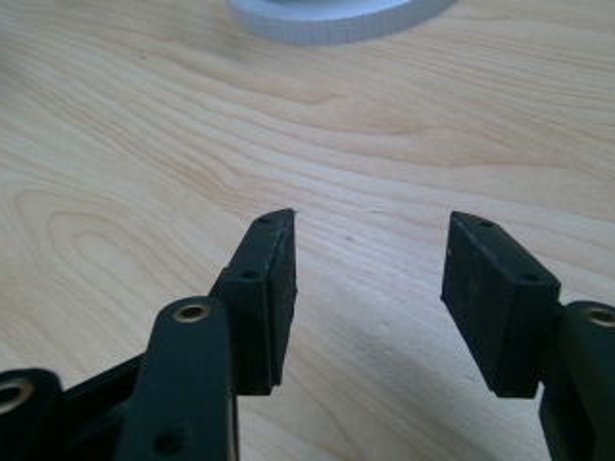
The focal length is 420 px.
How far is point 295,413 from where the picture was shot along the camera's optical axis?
13.1 cm

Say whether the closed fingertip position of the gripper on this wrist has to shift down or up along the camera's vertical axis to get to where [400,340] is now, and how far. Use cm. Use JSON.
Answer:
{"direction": "down", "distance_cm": 3.0}

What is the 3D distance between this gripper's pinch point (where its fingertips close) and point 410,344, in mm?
43

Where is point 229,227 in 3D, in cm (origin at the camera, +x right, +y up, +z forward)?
(-3.2, 0.1, 17.8)

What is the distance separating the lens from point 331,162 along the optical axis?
18.7 cm

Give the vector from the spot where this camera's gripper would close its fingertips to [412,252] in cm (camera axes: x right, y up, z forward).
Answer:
(2.2, -0.2, 4.2)

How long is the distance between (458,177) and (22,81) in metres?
0.280

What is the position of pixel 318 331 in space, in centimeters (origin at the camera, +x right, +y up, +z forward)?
(0.4, -3.5, 14.4)

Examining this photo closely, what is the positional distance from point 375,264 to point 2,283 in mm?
158

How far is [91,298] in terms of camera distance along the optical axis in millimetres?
172

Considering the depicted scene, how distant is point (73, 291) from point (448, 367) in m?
0.148

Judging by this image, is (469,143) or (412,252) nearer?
(412,252)

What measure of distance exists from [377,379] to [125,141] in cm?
17.7

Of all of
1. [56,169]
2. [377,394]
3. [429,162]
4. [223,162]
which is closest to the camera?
[377,394]

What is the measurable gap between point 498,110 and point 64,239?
0.671 feet

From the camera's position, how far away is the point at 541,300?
7.0 centimetres

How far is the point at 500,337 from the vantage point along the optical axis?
0.075m

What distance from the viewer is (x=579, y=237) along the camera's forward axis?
14.4 centimetres

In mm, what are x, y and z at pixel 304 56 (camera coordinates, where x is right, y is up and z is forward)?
(-1, 99, 237)

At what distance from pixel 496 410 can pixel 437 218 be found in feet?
0.233

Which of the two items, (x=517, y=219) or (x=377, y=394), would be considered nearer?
(x=377, y=394)

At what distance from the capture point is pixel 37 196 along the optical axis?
0.698 ft

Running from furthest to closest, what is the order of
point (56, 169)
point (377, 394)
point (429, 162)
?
point (56, 169), point (429, 162), point (377, 394)

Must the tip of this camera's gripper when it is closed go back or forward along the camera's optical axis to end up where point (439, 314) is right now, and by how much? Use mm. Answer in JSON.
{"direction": "forward", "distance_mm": 27}

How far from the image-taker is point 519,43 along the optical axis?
0.209 m

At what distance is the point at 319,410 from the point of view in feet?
0.426

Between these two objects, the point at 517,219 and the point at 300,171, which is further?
the point at 300,171
